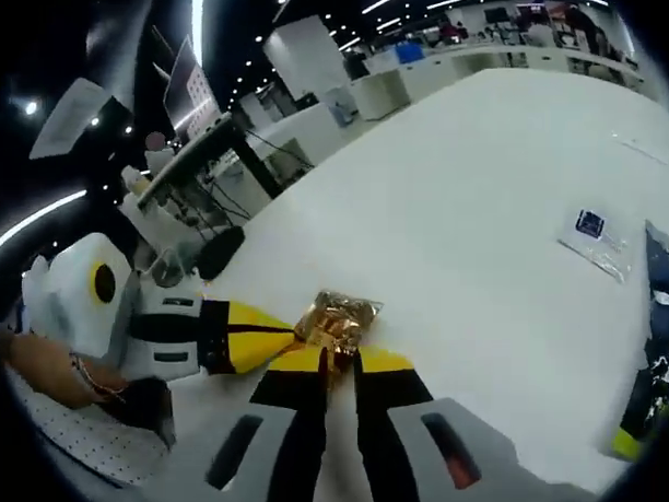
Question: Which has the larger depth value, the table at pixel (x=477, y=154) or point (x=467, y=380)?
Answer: table at pixel (x=477, y=154)

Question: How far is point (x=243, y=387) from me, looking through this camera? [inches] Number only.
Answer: 5.9

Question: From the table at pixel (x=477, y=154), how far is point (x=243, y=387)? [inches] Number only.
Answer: 12.5

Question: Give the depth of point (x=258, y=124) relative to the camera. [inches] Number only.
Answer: 171.6

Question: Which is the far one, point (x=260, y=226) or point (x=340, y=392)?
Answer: point (x=260, y=226)

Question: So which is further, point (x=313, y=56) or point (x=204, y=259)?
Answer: point (x=313, y=56)

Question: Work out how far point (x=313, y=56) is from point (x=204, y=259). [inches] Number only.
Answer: 189.3

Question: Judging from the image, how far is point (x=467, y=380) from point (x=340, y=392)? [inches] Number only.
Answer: 2.8

